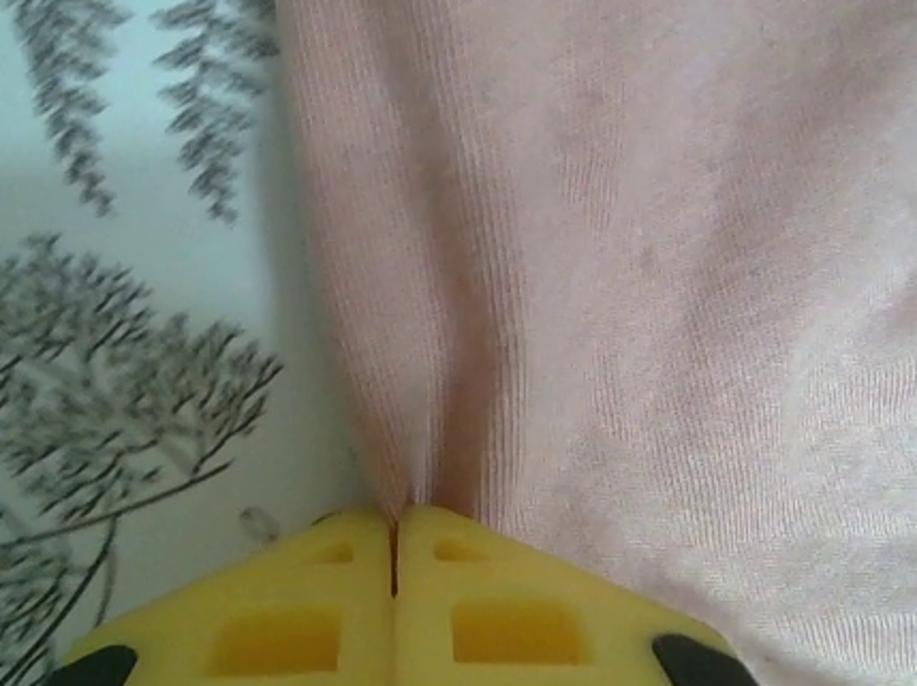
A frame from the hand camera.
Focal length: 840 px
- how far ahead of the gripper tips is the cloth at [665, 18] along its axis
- Around 3.1 cm to go.
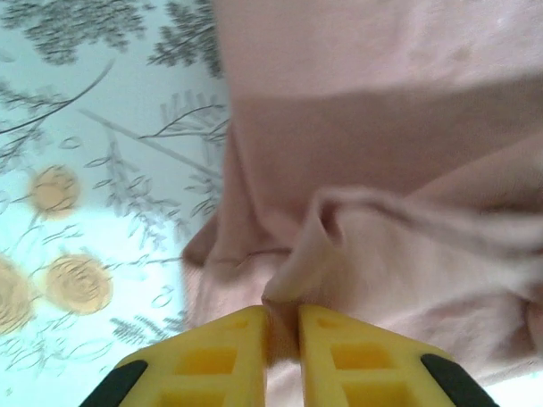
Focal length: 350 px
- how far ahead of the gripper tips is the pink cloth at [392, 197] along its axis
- Around 3.2 cm to go.
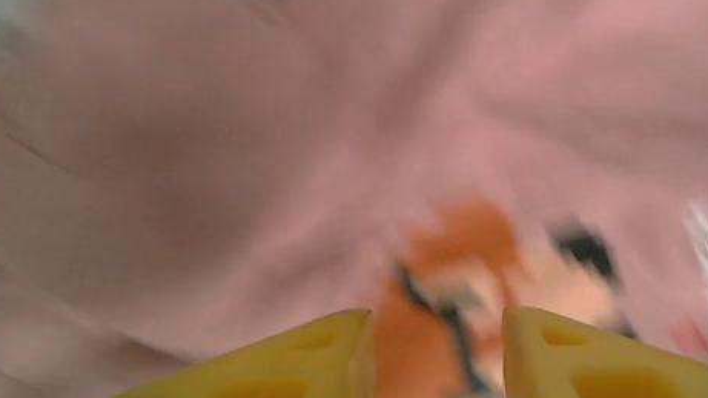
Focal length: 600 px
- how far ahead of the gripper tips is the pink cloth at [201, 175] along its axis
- Around 12.7 cm to go.
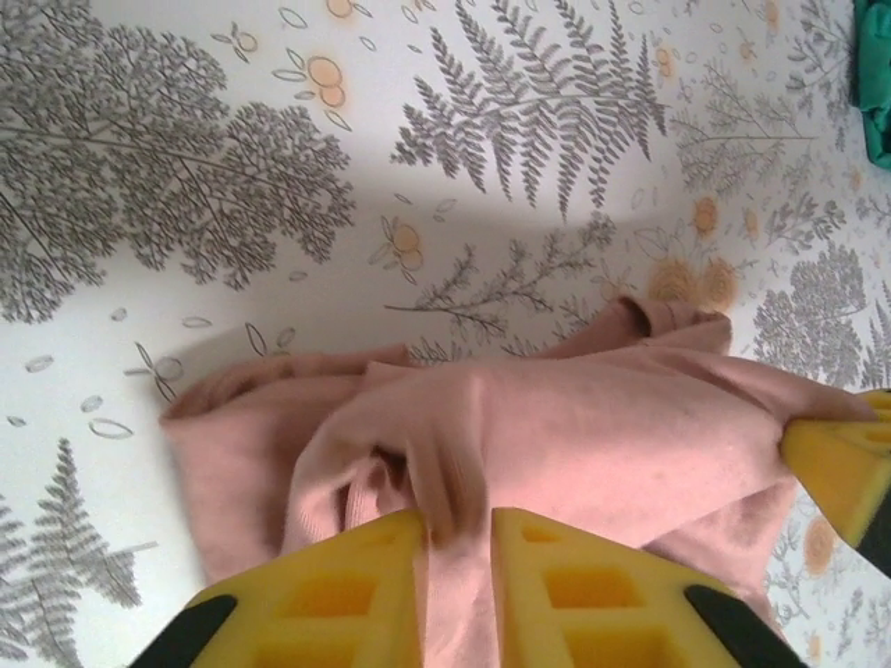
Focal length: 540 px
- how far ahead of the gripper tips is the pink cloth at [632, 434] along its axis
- Around 5.2 cm to go.
